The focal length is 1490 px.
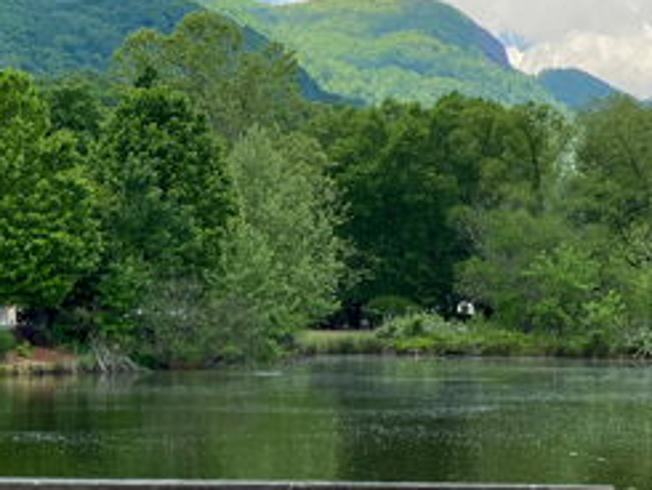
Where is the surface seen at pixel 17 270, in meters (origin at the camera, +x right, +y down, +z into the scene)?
(-11.76, 0.99, 56.02)

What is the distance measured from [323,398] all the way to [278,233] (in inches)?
1206

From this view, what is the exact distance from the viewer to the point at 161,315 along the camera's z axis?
61.5m

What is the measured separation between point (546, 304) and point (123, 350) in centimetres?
2340

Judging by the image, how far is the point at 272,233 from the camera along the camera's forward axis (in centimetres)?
7339

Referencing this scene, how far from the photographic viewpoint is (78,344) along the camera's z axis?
5999 centimetres

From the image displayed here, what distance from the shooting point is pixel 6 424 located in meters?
32.9

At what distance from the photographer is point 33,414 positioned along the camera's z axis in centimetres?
3631

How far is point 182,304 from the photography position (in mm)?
62206

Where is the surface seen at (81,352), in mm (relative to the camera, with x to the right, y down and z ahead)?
(-9848, 4355, 59524)

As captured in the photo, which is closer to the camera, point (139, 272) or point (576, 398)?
point (576, 398)

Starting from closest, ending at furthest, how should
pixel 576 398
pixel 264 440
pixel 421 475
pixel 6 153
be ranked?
1. pixel 421 475
2. pixel 264 440
3. pixel 576 398
4. pixel 6 153

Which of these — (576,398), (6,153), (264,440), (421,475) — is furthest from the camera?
(6,153)

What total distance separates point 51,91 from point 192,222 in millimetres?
14742

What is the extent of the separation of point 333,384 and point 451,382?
4436mm

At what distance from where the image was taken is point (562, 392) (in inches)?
1824

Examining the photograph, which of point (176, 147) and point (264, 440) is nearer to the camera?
point (264, 440)

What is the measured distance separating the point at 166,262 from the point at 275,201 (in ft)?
40.9

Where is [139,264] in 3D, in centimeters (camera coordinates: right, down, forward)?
(-772, 84, 6134)

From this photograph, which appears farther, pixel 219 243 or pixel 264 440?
pixel 219 243

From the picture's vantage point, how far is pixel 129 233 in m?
62.3

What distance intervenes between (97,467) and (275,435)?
24.1ft

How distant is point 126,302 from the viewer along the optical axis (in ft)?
198
